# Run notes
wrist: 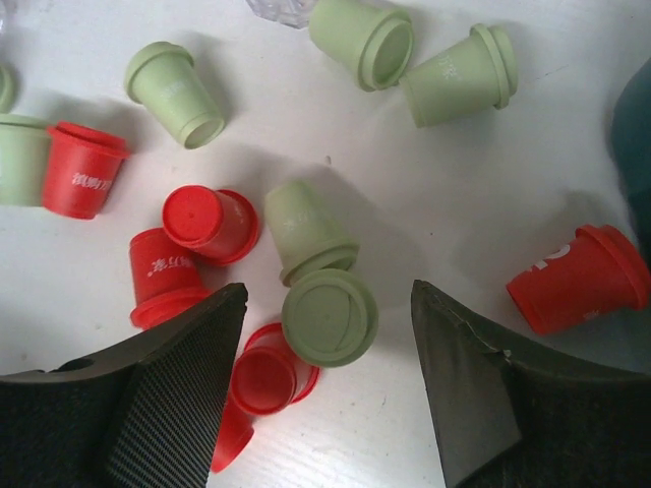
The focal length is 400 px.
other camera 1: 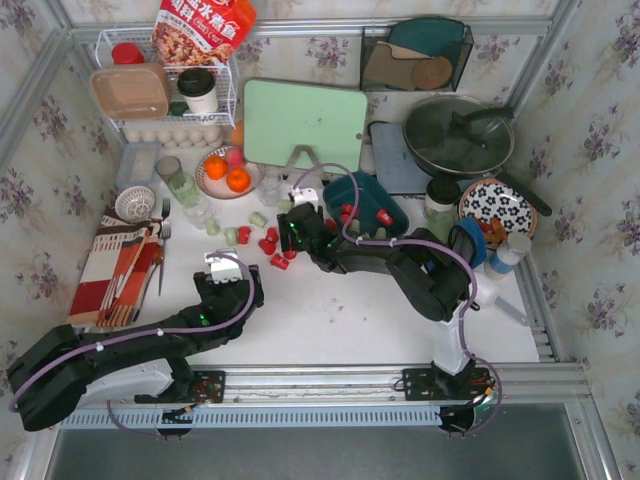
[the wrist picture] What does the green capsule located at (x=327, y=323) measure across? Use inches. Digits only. 1.4
